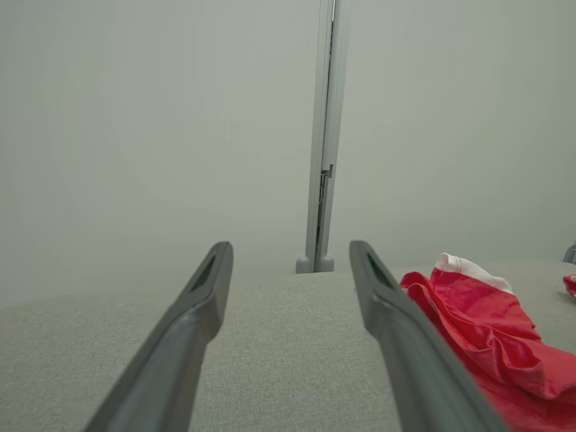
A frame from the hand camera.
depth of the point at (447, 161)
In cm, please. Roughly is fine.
The distance from the camera to the point at (447, 161) is 84 cm.
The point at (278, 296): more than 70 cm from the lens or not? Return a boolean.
False
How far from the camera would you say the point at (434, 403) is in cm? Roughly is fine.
The estimated depth of the point at (434, 403) from the camera is 5 cm.
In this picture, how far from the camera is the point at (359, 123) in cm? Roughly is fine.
The distance from the camera to the point at (359, 123) is 77 cm.
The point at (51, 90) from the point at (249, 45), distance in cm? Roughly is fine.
Measured point to point, the point at (51, 90) and the point at (249, 45) are 44 cm apart.
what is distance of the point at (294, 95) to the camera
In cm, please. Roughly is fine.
The distance from the camera to the point at (294, 95) comes out to 72 cm.
